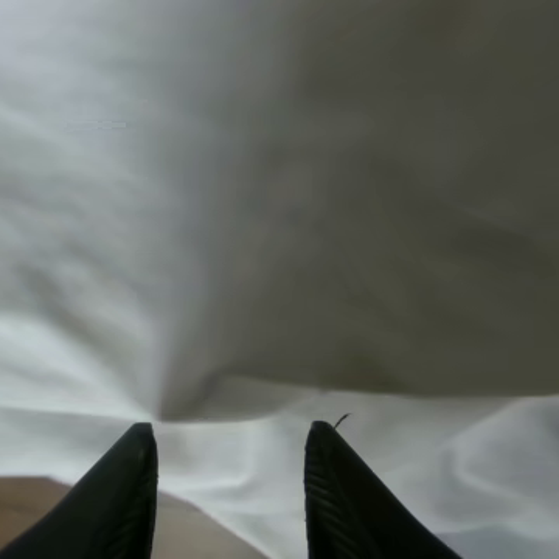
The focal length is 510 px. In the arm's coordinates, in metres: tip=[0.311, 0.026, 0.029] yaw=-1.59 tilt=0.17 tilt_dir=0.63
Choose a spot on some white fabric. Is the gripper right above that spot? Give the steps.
White fabric: at (227, 218)
Spot straight below the gripper: (248, 363)
Offset right in the picture ~ -0.005 m
Offset up in the picture ~ 0.039 m
Picture right, in the arm's axes = (cos(yaw), sin(yaw)) = (cos(-1.59), sin(-1.59)) = (-0.019, -1.000)
Picture up, in the arm's axes = (-sin(yaw), cos(yaw)) = (1.000, -0.019)
Move = offset right * picture right + offset up * picture up = -0.005 * (-0.019, -1.000) + 0.039 * (1.000, -0.019) = (0.039, 0.004) m
Target = tip + move = (0.311, 0.026) + (0.039, 0.004) = (0.350, 0.030) m
Length of the move = sqrt(0.039**2 + 0.004**2) = 0.039 m
Lined up (within 0.02 m)? 0.039 >= 0.02, so no
